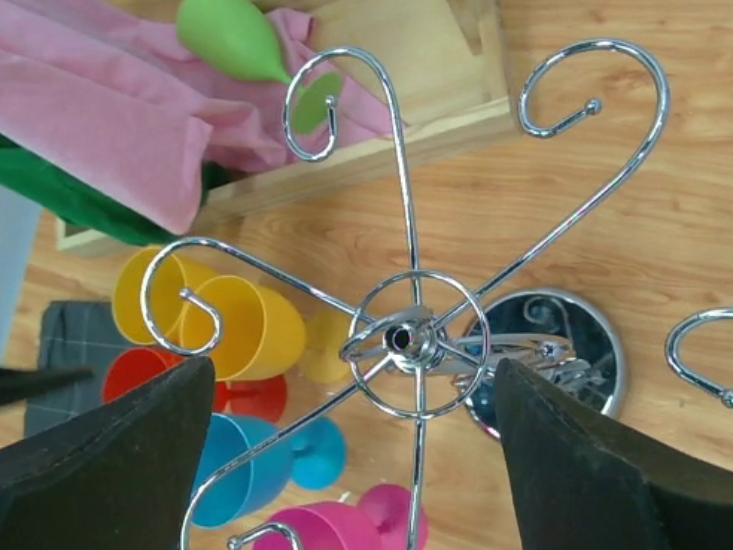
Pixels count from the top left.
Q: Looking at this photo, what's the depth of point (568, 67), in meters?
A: Around 0.548 m.
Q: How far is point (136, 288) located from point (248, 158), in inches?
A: Just about 7.7 in.
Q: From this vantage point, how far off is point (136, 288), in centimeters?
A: That's 52.3 cm.
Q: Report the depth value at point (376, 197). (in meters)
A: Depth: 0.609 m.
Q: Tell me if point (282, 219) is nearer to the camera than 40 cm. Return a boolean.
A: False
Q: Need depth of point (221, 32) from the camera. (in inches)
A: The depth is 23.8 in.
